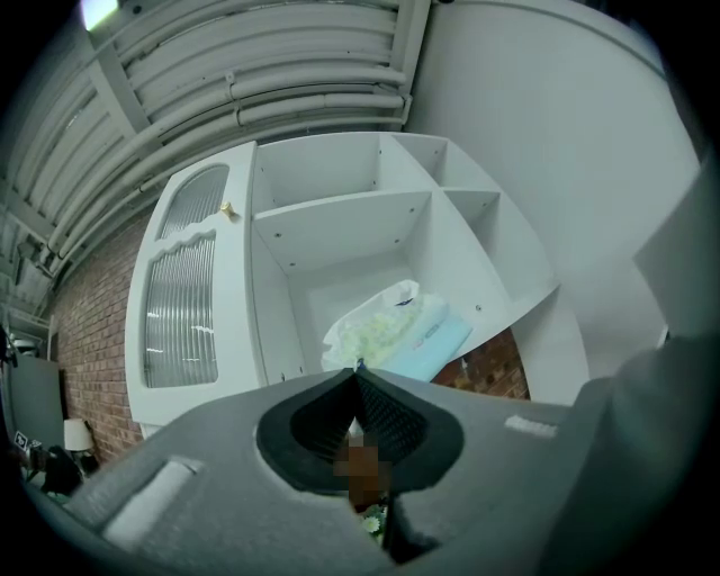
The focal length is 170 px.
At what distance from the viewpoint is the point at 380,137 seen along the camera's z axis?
0.458 m

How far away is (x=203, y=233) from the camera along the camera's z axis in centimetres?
23.6

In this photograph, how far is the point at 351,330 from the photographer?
140mm

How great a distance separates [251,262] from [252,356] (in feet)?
0.470

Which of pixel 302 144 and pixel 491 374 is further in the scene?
pixel 491 374

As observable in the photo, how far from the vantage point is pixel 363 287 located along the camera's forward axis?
0.504m

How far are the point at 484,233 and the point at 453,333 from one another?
0.562 m

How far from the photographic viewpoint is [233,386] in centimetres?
15.8

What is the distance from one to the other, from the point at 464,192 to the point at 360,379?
0.494 meters

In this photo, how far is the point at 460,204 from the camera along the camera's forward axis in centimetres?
41.0

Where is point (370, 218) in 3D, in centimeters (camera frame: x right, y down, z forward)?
(3.0, -15.6, 37.7)

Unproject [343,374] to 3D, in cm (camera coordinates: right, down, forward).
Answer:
(-0.9, 5.7, 10.2)

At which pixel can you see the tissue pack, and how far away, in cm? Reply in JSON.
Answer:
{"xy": [396, 327], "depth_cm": 14.2}

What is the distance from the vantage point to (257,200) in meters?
0.324

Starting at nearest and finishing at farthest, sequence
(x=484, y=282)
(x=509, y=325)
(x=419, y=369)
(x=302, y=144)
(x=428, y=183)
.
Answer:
(x=419, y=369), (x=509, y=325), (x=484, y=282), (x=428, y=183), (x=302, y=144)

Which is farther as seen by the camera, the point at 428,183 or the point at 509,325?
the point at 428,183

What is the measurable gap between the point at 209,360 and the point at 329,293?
34.4cm

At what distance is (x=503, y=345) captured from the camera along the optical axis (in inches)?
20.89
